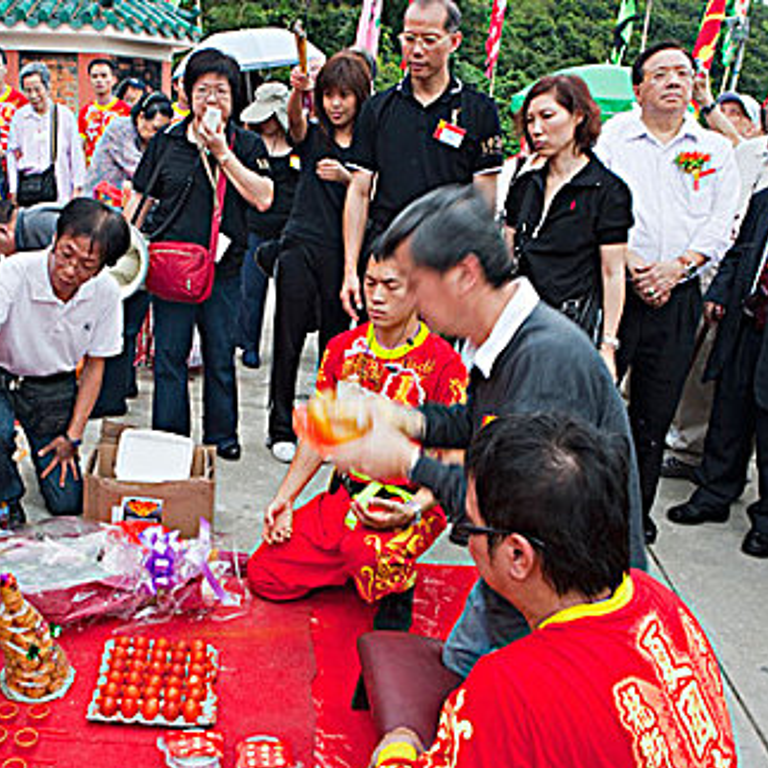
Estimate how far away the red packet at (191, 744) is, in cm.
209.0
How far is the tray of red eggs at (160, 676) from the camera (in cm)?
235.2
